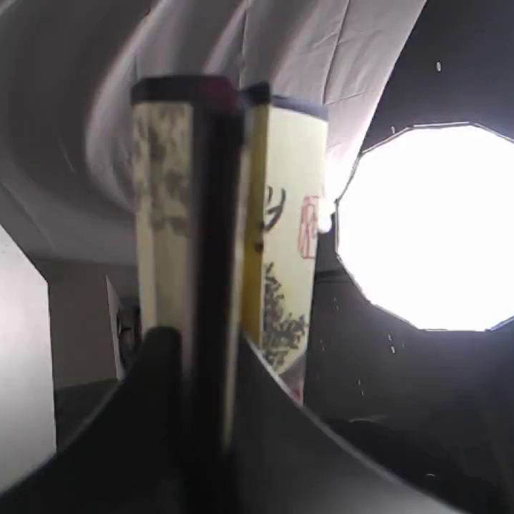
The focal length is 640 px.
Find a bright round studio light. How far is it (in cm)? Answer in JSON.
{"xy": [454, 234], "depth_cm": 249.0}
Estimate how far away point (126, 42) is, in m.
1.448
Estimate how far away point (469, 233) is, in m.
2.484
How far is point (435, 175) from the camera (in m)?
2.549
